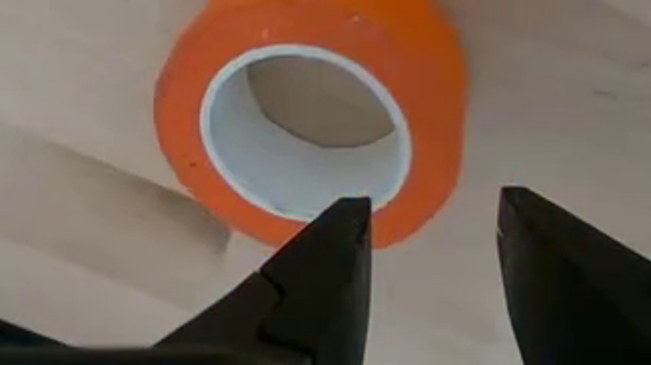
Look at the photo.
<question>How far does the hand need to go straight ahead to be even with the orange tape at (310, 94)?
[1] 4.8 cm [2] 2.3 cm [3] 1.1 cm</question>
<answer>1</answer>
<question>Which way, and how far, should the hand shift sideways to be centered on the orange tape at (310, 94)?
[1] 2.5 cm to the left [2] 2.5 cm to the right</question>
<answer>1</answer>
